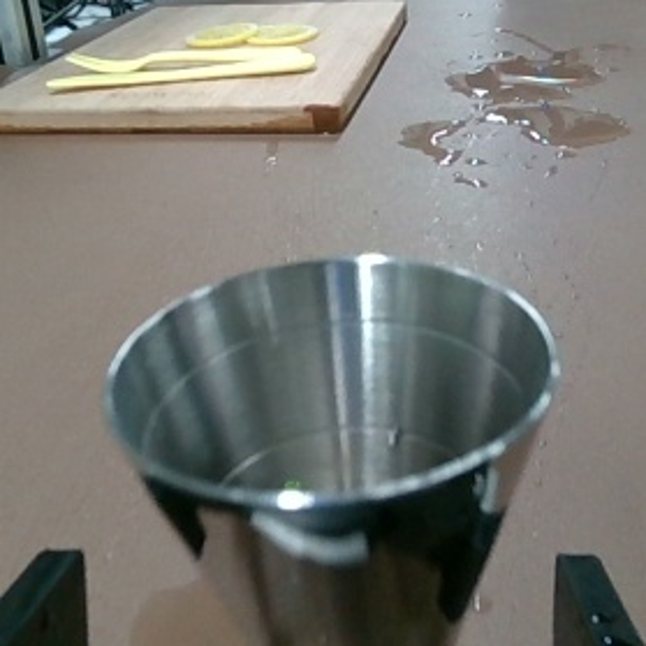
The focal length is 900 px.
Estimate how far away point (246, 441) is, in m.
0.11
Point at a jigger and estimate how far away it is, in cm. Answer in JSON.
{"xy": [327, 420], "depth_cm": 11.6}
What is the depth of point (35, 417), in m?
0.29
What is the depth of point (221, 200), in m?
0.44
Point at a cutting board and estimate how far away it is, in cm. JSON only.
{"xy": [316, 100], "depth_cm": 53.4}
